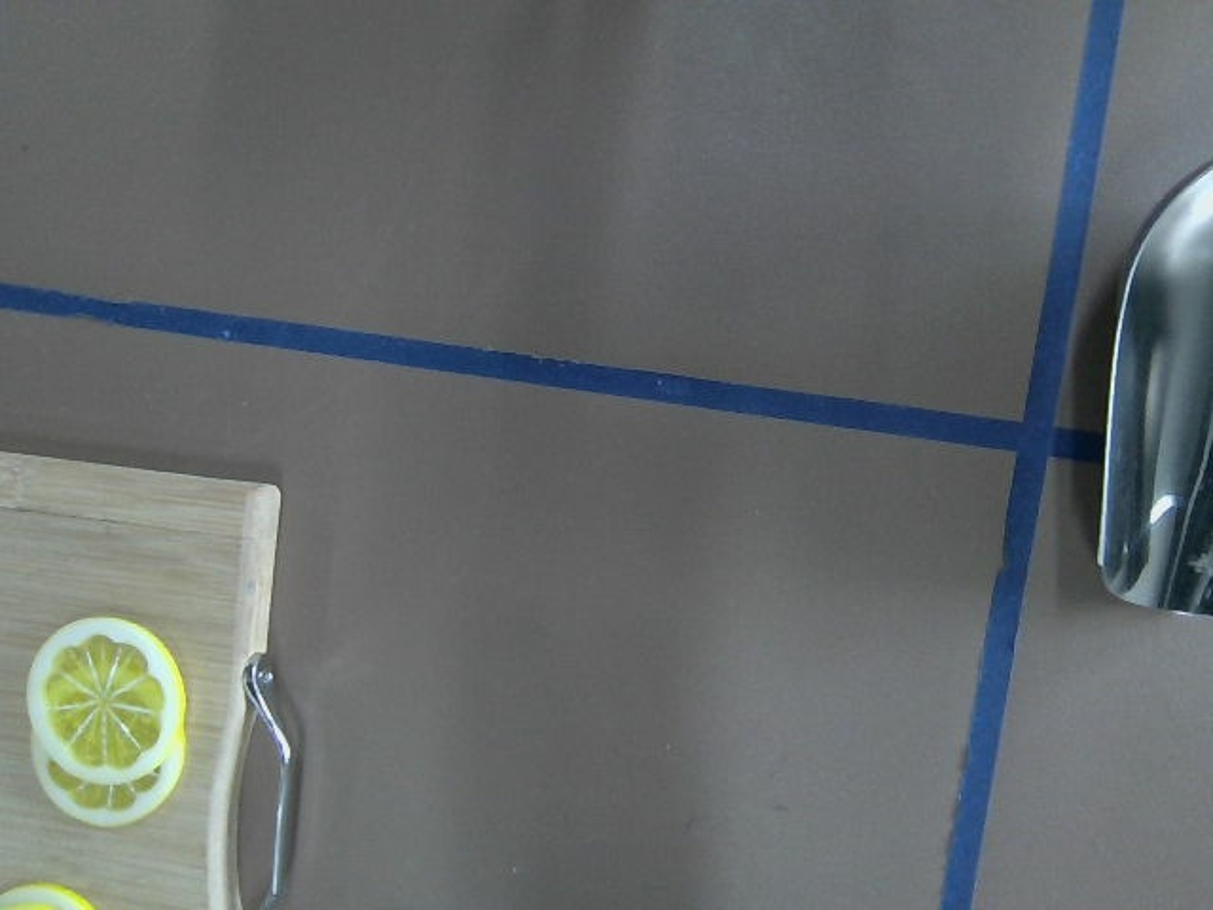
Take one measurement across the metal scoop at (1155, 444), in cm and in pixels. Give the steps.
Real span ≈ 12.3 cm
Edges: (1155, 209), (1155, 607)
Span in pixels = 607 - 209 = 398 px
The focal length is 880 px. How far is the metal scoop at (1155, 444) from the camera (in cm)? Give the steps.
Distance = focal length * real span / span in pixels = 880 * 12.3 / 398 = 27.2 cm
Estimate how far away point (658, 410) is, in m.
0.301
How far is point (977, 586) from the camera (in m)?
0.289
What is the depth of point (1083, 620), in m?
0.285
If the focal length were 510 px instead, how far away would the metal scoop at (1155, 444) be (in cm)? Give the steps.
Distance = focal length * real span / span in pixels = 510 * 12.3 / 398 = 15.8 cm
